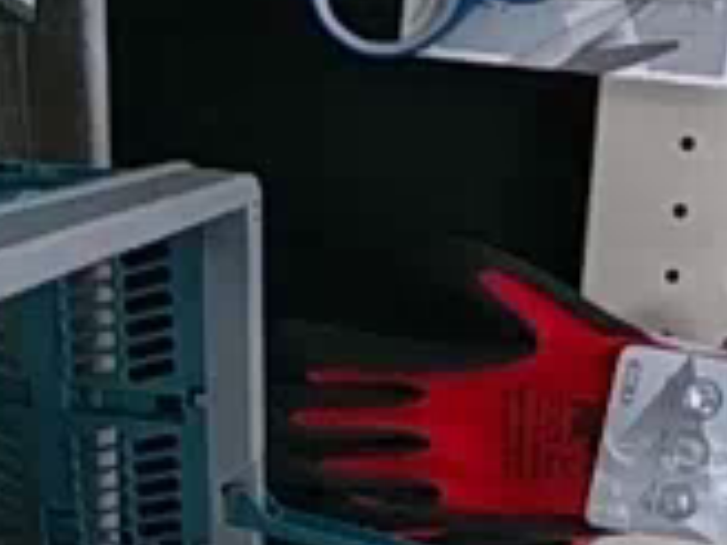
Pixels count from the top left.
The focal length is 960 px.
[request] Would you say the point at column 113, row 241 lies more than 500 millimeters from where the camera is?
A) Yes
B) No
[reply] B)
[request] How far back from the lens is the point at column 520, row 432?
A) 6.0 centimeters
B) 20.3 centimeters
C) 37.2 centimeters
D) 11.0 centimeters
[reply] C)
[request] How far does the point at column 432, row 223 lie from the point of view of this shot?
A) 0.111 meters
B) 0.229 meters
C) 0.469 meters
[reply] C)
